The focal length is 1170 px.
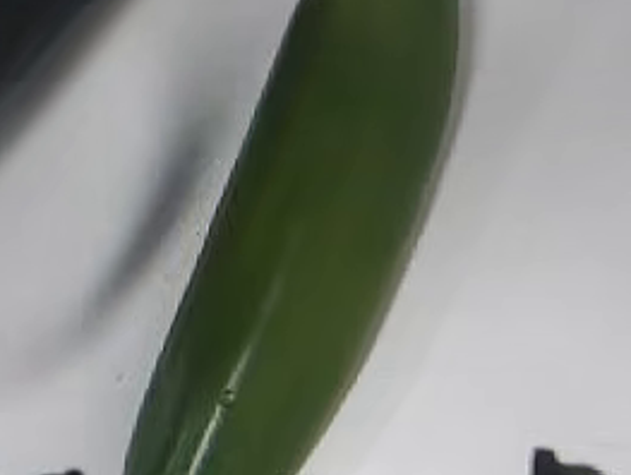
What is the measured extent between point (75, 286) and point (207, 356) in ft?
0.25

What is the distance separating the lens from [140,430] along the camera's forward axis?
28.3cm

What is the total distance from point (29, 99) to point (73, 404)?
0.09 m

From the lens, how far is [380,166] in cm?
27.8

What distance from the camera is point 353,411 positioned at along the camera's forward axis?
12.51 inches

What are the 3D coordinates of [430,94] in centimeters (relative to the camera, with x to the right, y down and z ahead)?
(2.8, -3.5, 29.0)

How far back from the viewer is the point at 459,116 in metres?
0.31

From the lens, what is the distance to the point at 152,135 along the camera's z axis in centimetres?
32.9

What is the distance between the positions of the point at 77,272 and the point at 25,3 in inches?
3.44

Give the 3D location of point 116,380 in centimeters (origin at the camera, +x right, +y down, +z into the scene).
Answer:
(-5.6, 4.0, 33.0)

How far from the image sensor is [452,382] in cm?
31.3

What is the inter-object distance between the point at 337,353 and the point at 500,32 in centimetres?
9.8

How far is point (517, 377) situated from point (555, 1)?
9.9 centimetres

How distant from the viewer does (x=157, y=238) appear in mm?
329

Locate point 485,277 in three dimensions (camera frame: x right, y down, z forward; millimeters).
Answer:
(45, 11, 312)

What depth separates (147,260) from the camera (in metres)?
0.33

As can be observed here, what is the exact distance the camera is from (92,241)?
13.09 inches
